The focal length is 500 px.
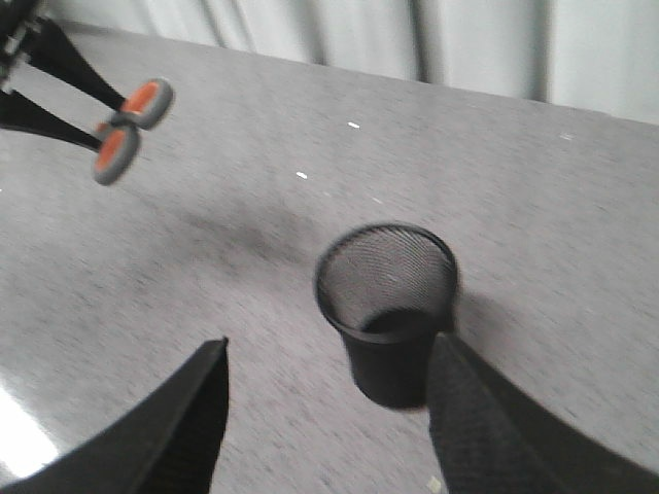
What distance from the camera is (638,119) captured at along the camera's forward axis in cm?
48.6

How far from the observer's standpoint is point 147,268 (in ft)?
1.624

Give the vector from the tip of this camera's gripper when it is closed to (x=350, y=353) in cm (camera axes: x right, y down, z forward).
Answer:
(1.0, 4.3, 20.5)

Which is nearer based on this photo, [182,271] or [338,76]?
[182,271]

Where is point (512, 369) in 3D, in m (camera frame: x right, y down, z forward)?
(0.123, 0.092, 0.349)

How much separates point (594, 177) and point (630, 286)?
0.391 feet

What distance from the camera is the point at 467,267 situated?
0.414m

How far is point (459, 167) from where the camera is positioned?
498 mm

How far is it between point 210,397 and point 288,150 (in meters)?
0.501

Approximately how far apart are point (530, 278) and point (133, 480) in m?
0.377

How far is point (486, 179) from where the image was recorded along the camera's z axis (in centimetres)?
47.7

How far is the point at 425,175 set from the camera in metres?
0.500

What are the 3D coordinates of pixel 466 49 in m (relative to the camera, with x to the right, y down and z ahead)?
(0.143, -0.200, 0.545)

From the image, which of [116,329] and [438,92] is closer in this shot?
[116,329]

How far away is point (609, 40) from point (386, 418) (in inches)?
14.87

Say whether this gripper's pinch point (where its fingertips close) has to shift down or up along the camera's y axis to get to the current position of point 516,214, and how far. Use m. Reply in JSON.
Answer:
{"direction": "up", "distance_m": 0.051}

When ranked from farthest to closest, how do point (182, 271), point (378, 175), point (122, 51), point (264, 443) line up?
point (122, 51)
point (378, 175)
point (182, 271)
point (264, 443)

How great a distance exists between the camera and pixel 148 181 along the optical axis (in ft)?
1.949

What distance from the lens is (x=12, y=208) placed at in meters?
0.616

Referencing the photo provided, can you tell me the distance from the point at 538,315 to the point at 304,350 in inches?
6.97

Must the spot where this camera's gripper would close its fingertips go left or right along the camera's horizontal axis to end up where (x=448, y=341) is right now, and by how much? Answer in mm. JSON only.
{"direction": "right", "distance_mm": 24}

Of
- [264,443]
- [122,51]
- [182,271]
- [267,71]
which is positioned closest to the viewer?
[264,443]

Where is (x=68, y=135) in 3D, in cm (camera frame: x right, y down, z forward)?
(-17.5, -6.7, 33.7)

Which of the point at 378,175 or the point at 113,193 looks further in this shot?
the point at 113,193

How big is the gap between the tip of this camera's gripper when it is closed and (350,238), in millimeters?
218

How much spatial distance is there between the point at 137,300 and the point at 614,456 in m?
0.458

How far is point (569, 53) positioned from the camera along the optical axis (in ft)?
1.597
